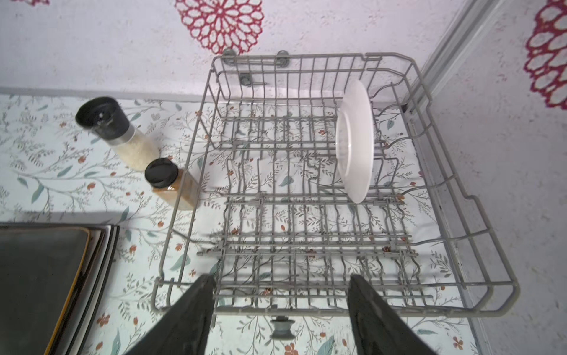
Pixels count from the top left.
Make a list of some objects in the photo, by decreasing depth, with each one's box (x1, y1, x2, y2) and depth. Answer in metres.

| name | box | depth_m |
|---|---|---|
| metal wire dish rack | [151, 51, 519, 317] | 0.352 |
| spice jar | [76, 97, 159, 171] | 0.315 |
| spice jar | [145, 158, 199, 210] | 0.284 |
| white plate | [335, 80, 374, 203] | 0.271 |

